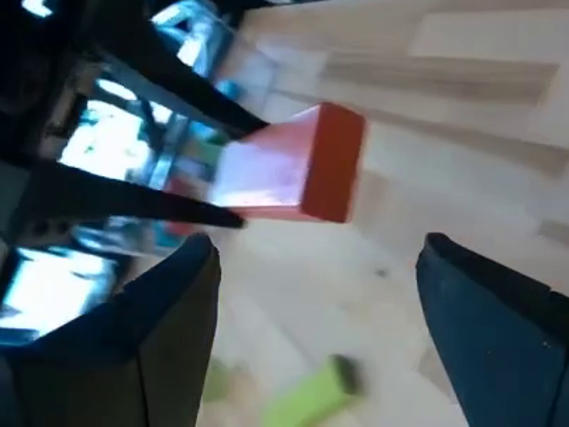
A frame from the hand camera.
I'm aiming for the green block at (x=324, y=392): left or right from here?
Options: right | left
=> right
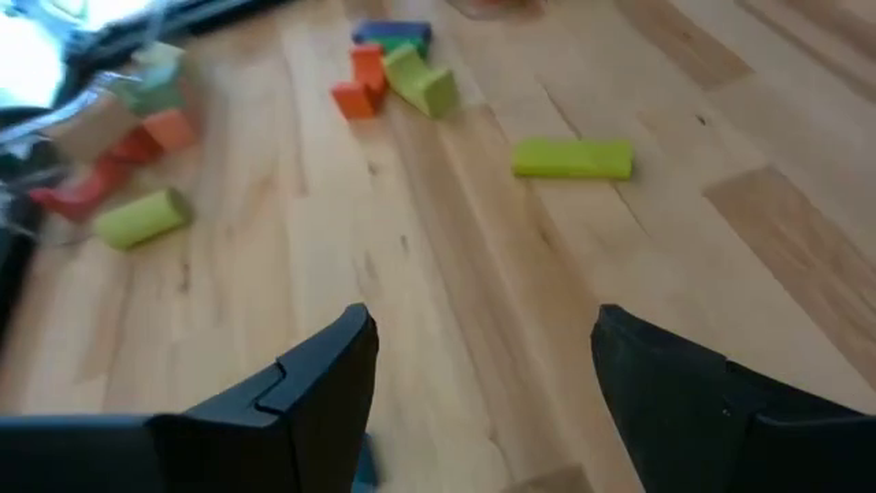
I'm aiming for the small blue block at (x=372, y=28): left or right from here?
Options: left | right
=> left
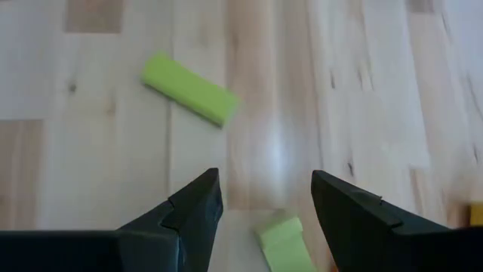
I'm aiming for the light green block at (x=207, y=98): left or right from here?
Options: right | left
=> left
